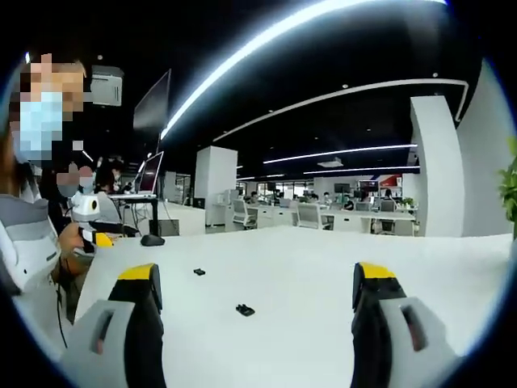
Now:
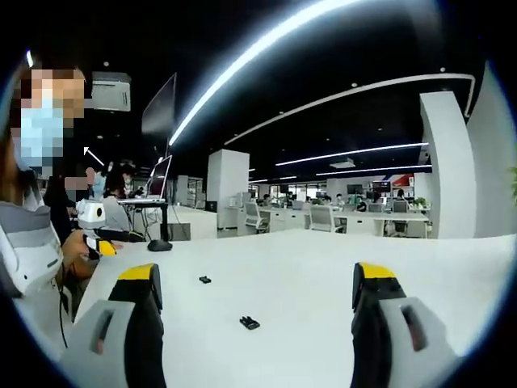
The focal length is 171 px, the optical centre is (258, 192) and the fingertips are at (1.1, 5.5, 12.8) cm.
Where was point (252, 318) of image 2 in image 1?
[247, 305]
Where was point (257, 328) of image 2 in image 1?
[252, 314]
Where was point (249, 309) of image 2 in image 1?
[244, 299]
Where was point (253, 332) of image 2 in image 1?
[249, 319]
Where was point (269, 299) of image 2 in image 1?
[262, 290]
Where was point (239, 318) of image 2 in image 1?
[235, 306]
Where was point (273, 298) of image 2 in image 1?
[266, 289]
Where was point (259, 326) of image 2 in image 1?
[254, 312]
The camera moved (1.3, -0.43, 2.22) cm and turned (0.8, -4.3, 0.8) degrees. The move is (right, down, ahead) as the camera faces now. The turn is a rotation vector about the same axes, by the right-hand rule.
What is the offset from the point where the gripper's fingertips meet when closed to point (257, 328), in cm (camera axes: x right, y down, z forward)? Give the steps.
Match in image 1: (252, 314)
Lens distortion: too large to triangulate
Depth by eye ≈ 20.1 cm
Right of the camera ≈ -0.2 cm
Down from the camera ≈ 21.0 cm
Offset = (right, down, depth) - fingertips = (-0.2, 21.0, 20.1) - (1.1, 5.5, 12.8) = (-1.3, 15.5, 7.3) cm
Between the fingers? no
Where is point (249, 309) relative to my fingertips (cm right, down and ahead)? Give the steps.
Match in image 1: (244, 299)
Lens distortion: too large to triangulate
Depth by eye ≈ 25.7 cm
Right of the camera ≈ -1.7 cm
Down from the camera ≈ 21.2 cm
Offset = (right, down, depth) - fingertips = (-1.7, 21.2, 25.7) - (1.1, 5.5, 12.8) = (-2.8, 15.7, 12.9) cm
Between the fingers? no
